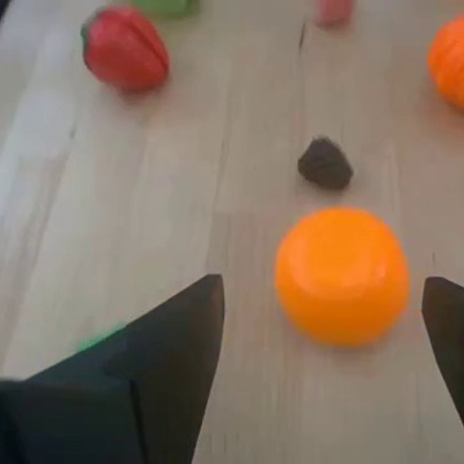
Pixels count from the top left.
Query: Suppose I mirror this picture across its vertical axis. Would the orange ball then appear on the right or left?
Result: Left
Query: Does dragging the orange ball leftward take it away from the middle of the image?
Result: No
